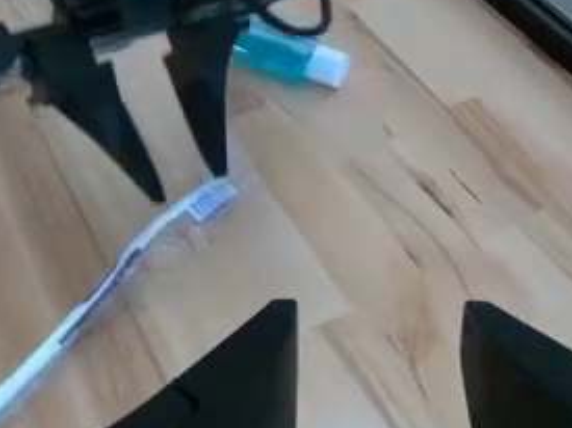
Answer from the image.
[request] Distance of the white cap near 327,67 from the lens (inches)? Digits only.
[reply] 16.8
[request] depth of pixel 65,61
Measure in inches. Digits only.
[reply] 11.7
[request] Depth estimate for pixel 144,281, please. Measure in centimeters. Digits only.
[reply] 35.0
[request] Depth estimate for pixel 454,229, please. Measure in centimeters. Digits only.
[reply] 37.2
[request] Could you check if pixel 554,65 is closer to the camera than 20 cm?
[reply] No.
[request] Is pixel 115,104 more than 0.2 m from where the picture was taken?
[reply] Yes.
